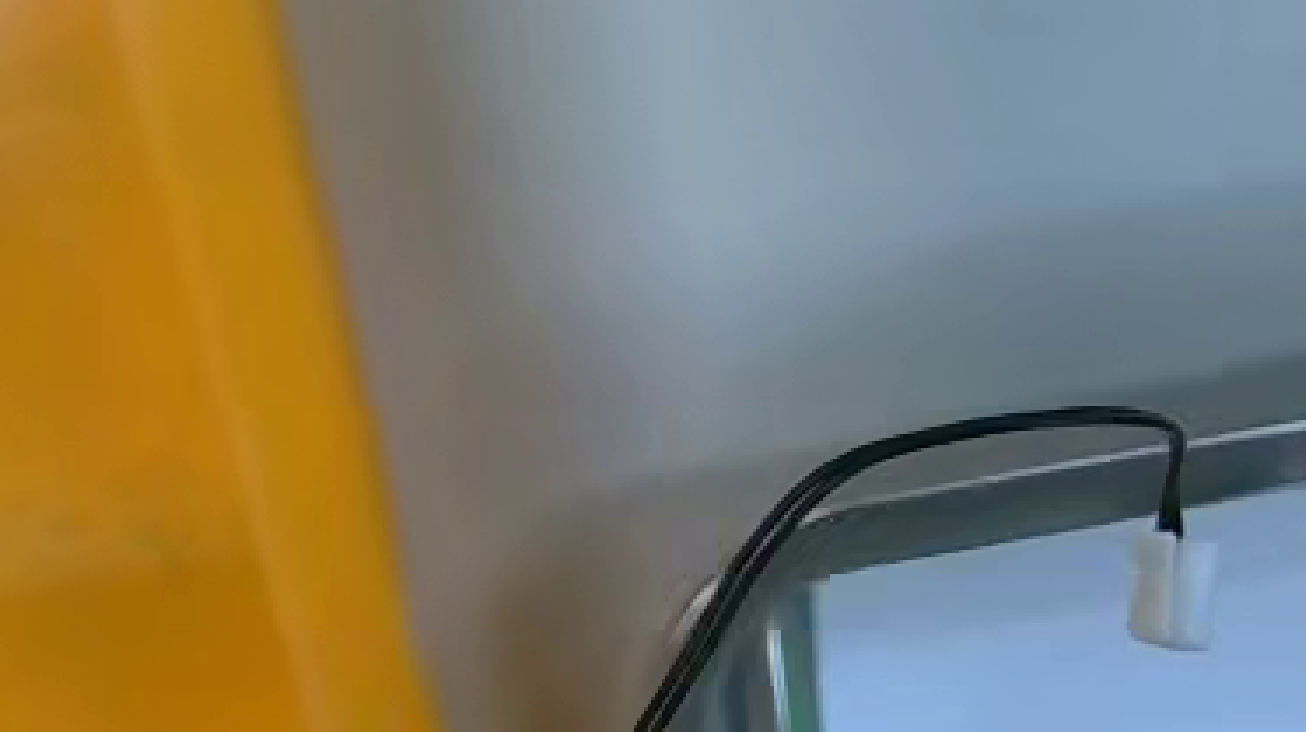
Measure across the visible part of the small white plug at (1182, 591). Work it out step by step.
Real span ≈ 1.5 cm
Opposite edges: (1135, 587), (1212, 594)
Apparent span = √((1212 - 1135)² + (594 - 587)²) = 77 px
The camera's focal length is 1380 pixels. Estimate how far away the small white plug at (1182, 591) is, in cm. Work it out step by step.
Depth = focal length × real span / apparent span = 1380 × 1.5 / 77 = 26.9 cm
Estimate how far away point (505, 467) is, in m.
0.243
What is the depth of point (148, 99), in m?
0.152
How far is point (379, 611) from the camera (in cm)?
17.5
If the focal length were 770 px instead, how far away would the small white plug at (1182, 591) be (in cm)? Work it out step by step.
Depth = focal length × real span / apparent span = 770 × 1.5 / 77 = 15.0 cm
